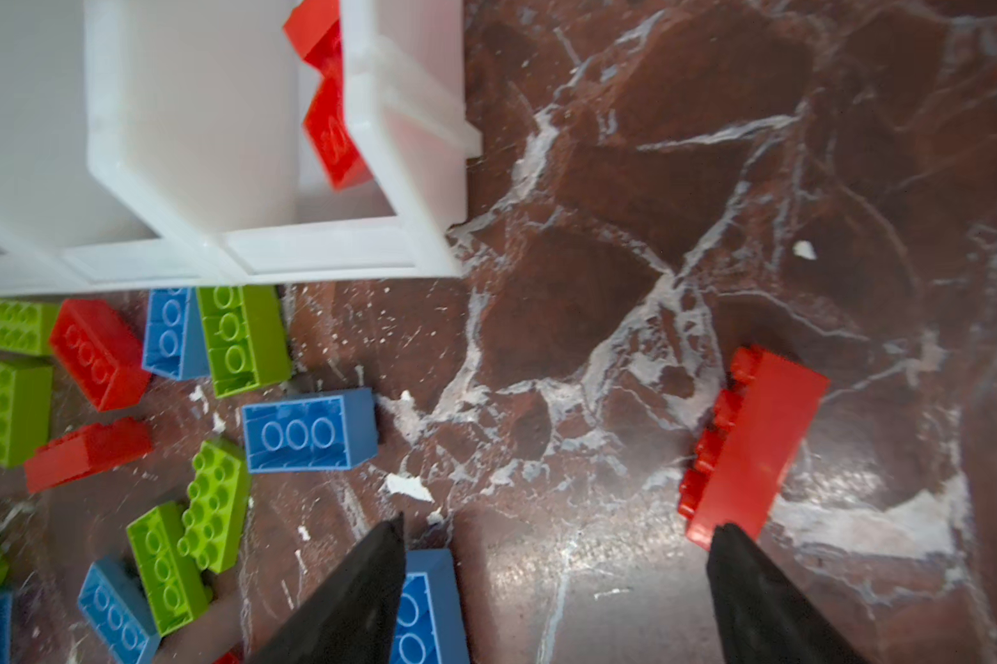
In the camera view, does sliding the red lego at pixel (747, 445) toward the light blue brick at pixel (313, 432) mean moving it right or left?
left

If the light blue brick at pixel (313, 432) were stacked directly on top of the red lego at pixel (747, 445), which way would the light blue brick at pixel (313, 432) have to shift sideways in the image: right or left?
right

